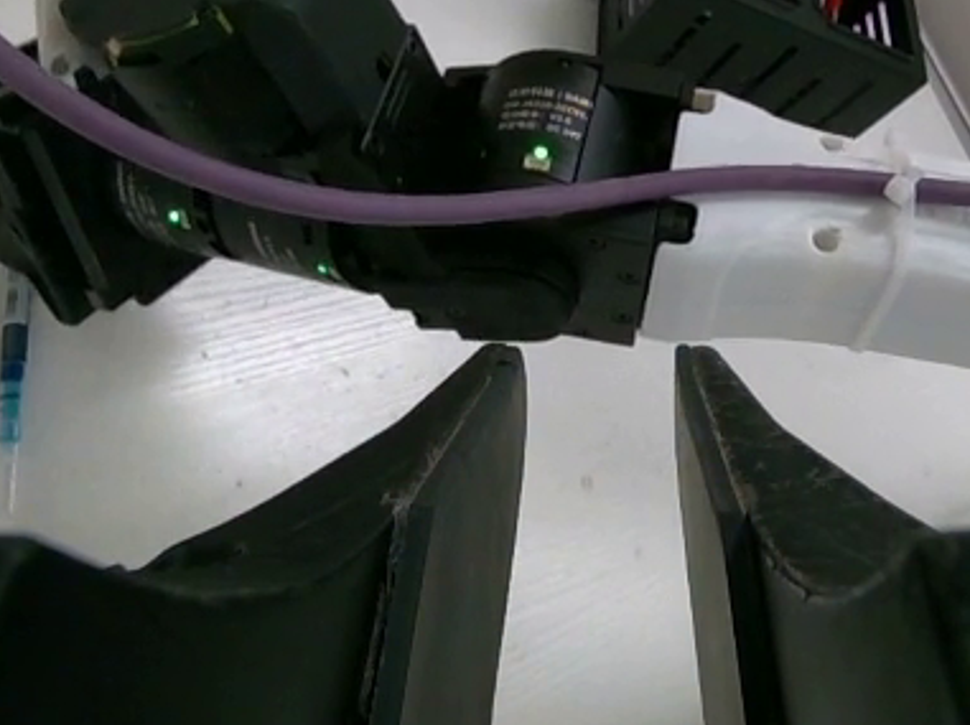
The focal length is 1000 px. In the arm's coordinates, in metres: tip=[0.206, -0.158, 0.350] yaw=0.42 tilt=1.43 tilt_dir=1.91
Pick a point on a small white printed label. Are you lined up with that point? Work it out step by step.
Small white printed label: pixel (541, 92)
Going straight down, the gripper lands at: (219, 654)
Error right in the image ≈ 0.023 m
Error up in the image ≈ 0.121 m
Image right, in the arm's axes = (cos(yaw), sin(yaw)) = (cos(0.42), sin(0.42)) = (0.913, 0.408)
Image up, in the arm's axes = (-sin(yaw), cos(yaw)) = (-0.408, 0.913)
Move = error right · image right + error up · image up = 0.023 · (0.913, 0.408) + 0.121 · (-0.408, 0.913) = (-0.028, 0.120) m
New position = tip + move = (0.206, -0.158) + (-0.028, 0.120) = (0.178, -0.038) m
Distance to move = √((-0.028)² + 0.120²) = 0.123 m
Lined up (within 0.02 m)? 0.123 ≥ 0.02, so no
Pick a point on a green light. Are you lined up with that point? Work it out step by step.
Green light: pixel (535, 158)
Going straight down, the gripper lands at: (219, 654)
Error right in the image ≈ 0.023 m
Error up in the image ≈ 0.098 m
Image right, in the arm's axes = (cos(yaw), sin(yaw)) = (cos(0.42), sin(0.42)) = (0.913, 0.408)
Image up, in the arm's axes = (-sin(yaw), cos(yaw)) = (-0.408, 0.913)
Move = error right · image right + error up · image up = 0.023 · (0.913, 0.408) + 0.098 · (-0.408, 0.913) = (-0.019, 0.099) m
New position = tip + move = (0.206, -0.158) + (-0.019, 0.099) = (0.187, -0.059) m
Distance to move = √((-0.019)² + 0.099²) = 0.101 m
Lined up (within 0.02 m)? 0.101 ≥ 0.02, so no
